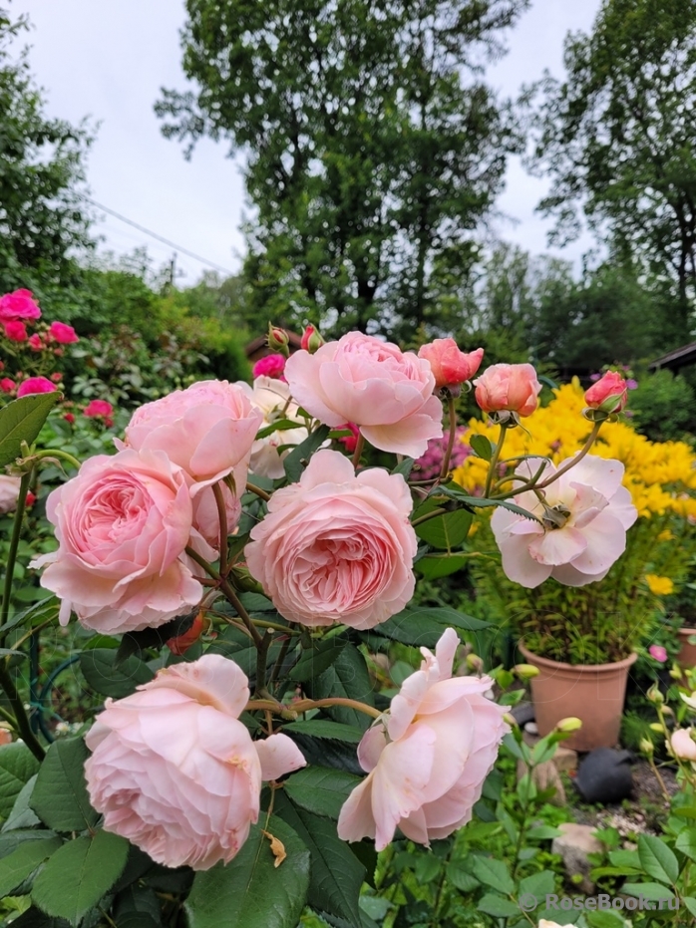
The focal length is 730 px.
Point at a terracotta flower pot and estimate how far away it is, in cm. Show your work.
Pixel: (580, 698)
Endpoints: (520, 649), (620, 718)
Apparent size = √((620 - 520)² + (718 - 649)²) = 121 px
True size ≈ 28.9 cm
Depth = focal length × true size / apparent size = 730 × 28.9 / 121 = 174.4 cm
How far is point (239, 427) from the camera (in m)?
0.36
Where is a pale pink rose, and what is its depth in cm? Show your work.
Pixel: (426, 756)
Endpoints: (378, 849), (458, 638)
Apparent size = √((458 - 378)² + (849 - 638)²) = 226 px
True size ≈ 10.5 cm
Depth = focal length × true size / apparent size = 730 × 10.5 / 226 = 33.9 cm
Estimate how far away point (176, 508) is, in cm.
33.4
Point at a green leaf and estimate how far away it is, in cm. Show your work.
Pixel: (426, 625)
Endpoints: (372, 630), (489, 622)
Apparent size = √((489 - 372)² + (630 - 622)²) = 117 px
True size ≈ 7.4 cm
Depth = focal length × true size / apparent size = 730 × 7.4 / 117 = 46.2 cm
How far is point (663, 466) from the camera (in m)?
1.65
